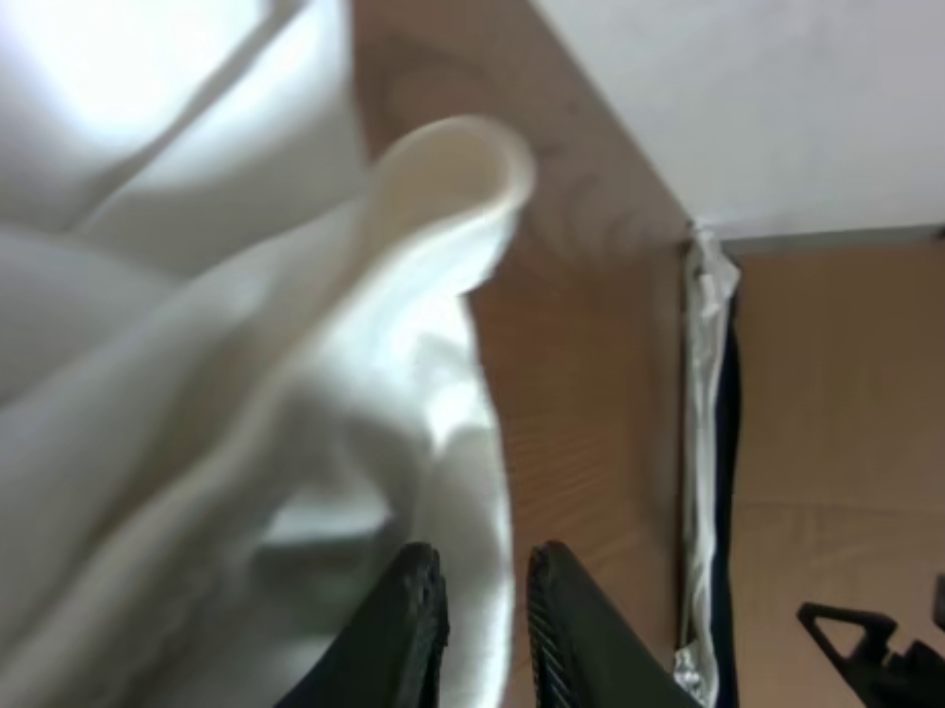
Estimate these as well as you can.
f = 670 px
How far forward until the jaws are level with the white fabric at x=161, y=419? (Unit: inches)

0.9

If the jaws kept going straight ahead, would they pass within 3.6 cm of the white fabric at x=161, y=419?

No

